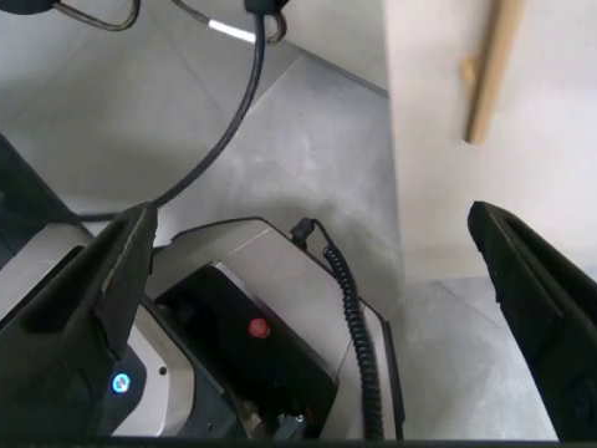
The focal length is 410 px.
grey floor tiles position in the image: x=311, y=149
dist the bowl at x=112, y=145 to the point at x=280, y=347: not in the image
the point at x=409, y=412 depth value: 0.689 m
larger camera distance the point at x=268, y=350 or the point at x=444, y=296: the point at x=444, y=296
